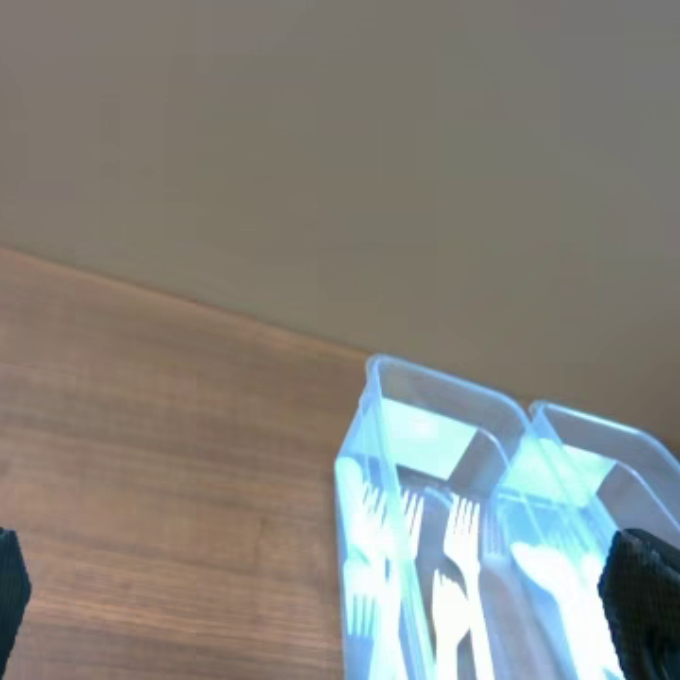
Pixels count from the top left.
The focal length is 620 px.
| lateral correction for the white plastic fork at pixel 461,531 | right |
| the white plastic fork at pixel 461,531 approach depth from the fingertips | 29 cm |
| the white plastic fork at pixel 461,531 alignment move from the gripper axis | 11 cm to the right; 27 cm down |
